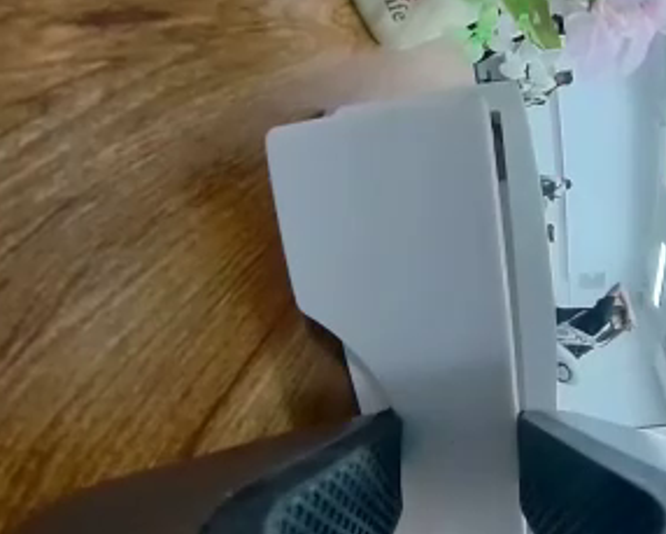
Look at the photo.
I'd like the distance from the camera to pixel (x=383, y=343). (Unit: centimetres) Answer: Roughly 9.9 centimetres from the viewpoint.
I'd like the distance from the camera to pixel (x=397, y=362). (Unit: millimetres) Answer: I'd estimate 98 millimetres.
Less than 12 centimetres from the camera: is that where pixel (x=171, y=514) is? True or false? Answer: True.
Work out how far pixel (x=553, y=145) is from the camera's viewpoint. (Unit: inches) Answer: 168.3 inches from the camera.
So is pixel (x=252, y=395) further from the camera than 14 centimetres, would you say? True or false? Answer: False.
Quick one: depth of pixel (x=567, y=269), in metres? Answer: Close to 4.881 metres.
